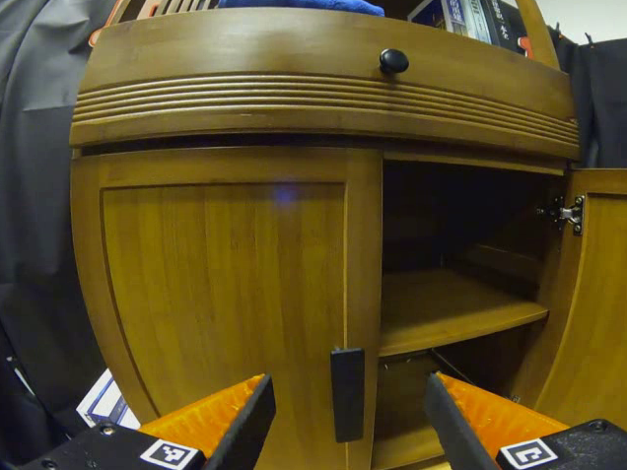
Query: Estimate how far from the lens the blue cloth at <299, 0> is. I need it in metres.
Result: 0.238 metres
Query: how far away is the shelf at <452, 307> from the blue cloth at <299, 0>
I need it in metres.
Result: 0.445 metres
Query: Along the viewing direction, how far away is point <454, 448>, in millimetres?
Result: 85 millimetres
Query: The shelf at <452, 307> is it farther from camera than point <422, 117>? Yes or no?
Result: yes
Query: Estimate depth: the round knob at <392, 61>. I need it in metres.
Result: 0.216 metres
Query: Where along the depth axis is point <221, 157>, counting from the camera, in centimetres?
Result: 22.7 centimetres
